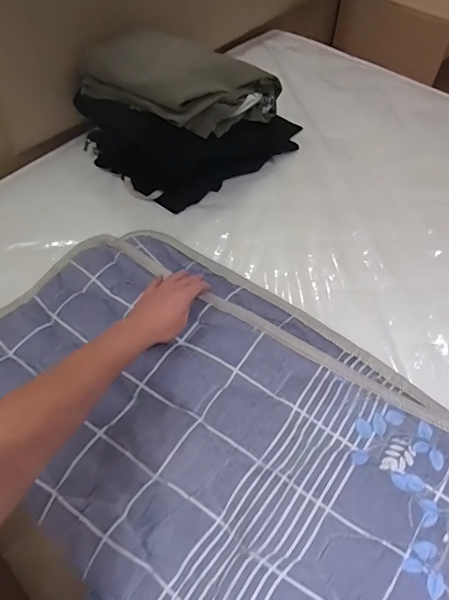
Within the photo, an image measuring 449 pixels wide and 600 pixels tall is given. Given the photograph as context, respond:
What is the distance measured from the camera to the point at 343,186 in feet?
2.71

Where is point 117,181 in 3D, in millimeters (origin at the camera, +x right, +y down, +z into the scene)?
(-215, -238, 847)

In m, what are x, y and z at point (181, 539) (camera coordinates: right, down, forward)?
(-0.048, 0.271, 0.479)

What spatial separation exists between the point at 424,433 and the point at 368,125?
671 millimetres

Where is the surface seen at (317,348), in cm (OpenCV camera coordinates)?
(13.4, 7.0, 61.2)

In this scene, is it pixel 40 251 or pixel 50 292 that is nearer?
pixel 50 292

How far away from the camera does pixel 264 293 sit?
27.17 inches

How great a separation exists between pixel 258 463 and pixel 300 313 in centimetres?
24.5

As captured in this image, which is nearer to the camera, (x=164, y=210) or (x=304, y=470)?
(x=304, y=470)

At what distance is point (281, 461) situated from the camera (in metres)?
0.52

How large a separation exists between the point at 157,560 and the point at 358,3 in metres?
1.54

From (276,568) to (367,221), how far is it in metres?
0.58

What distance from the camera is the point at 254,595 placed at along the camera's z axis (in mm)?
449

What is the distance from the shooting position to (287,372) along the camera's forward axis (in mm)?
578

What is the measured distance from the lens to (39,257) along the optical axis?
0.76m

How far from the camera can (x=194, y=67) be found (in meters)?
0.68

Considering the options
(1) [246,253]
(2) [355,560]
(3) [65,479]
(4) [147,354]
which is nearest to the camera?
(2) [355,560]

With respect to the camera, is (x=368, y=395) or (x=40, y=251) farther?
(x=40, y=251)

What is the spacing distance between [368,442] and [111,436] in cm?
32.0

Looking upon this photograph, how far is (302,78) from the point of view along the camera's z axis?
101.4 centimetres

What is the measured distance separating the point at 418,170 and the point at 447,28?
2.121 ft

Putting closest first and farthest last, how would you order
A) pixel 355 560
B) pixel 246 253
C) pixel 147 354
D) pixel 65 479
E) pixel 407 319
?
pixel 355 560 < pixel 65 479 < pixel 147 354 < pixel 407 319 < pixel 246 253

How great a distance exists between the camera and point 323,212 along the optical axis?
78.6 cm
